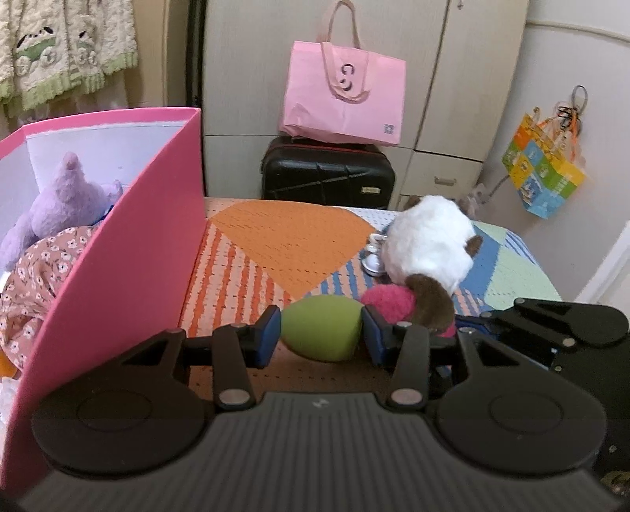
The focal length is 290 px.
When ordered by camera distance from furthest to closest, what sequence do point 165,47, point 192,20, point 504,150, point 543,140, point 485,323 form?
1. point 504,150
2. point 165,47
3. point 543,140
4. point 192,20
5. point 485,323

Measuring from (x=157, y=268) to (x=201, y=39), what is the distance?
2.684 feet

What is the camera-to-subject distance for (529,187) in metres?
0.67

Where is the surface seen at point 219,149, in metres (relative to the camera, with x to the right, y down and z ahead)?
(-0.312, -0.295, 0.858)

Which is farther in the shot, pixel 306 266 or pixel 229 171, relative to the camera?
pixel 229 171

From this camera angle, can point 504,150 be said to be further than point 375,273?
Yes

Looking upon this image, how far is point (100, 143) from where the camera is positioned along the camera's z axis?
185 mm

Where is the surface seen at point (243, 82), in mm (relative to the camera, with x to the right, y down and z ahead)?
(-213, -459, 733)

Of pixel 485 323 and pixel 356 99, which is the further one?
pixel 356 99

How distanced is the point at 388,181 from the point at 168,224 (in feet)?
2.22

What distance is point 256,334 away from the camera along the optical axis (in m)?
0.11

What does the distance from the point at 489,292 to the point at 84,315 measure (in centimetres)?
28.9

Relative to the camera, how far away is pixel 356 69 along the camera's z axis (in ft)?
2.21

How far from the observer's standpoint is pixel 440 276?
177mm

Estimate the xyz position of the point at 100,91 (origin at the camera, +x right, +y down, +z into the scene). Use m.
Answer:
(-0.687, -0.478, 0.639)

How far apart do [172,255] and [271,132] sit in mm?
770

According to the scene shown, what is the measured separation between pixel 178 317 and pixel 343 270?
0.13m

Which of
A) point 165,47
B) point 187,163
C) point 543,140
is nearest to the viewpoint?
point 187,163

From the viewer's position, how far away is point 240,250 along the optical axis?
239 millimetres

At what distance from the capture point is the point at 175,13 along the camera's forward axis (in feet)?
2.15

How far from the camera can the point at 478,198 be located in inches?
40.99

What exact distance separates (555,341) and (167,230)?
219 millimetres

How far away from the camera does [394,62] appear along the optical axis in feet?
2.21
